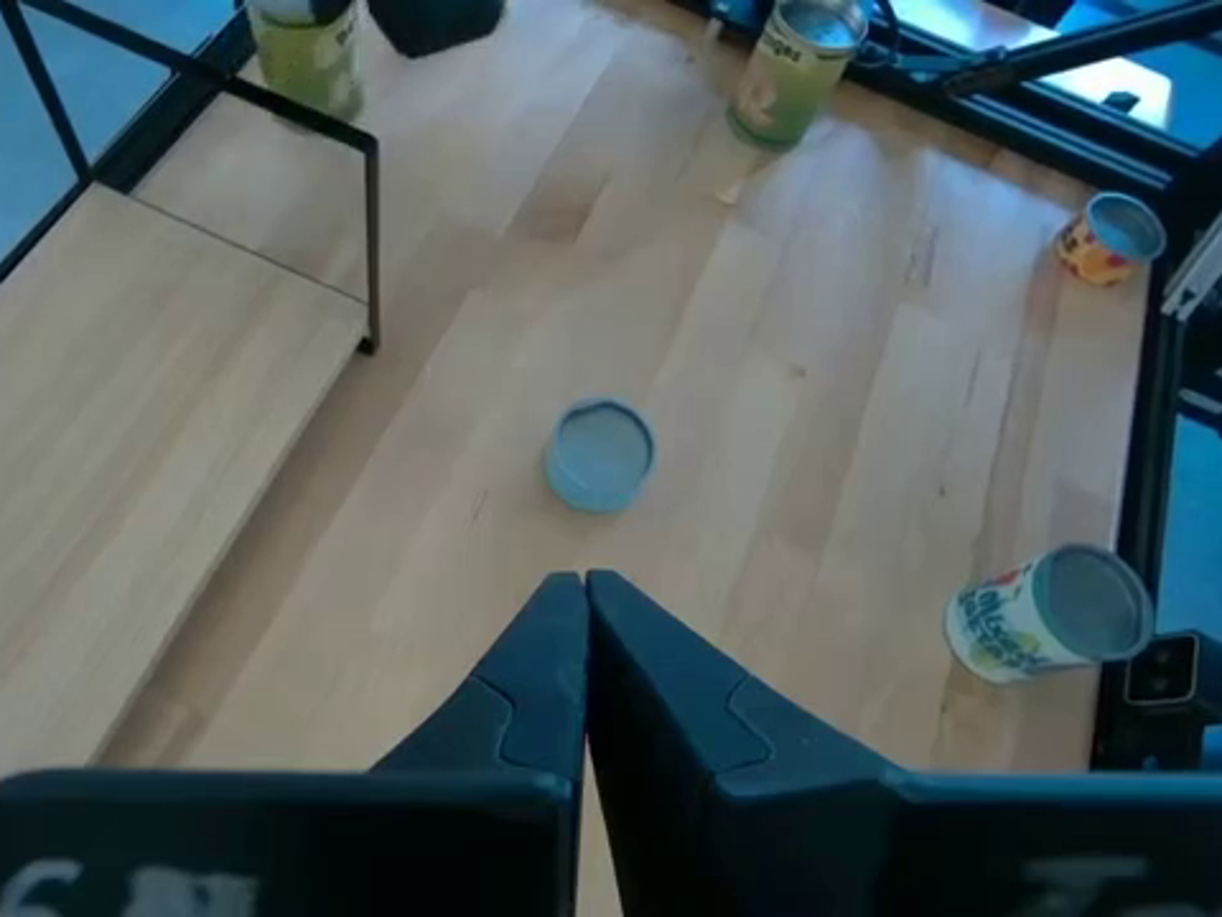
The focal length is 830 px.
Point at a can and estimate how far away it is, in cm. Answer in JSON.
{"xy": [810, 39], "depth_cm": 57.8}
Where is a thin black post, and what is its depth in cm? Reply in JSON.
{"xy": [52, 98], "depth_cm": 45.3}
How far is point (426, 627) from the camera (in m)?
0.48
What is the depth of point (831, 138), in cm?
67.8
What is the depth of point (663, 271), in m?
0.60
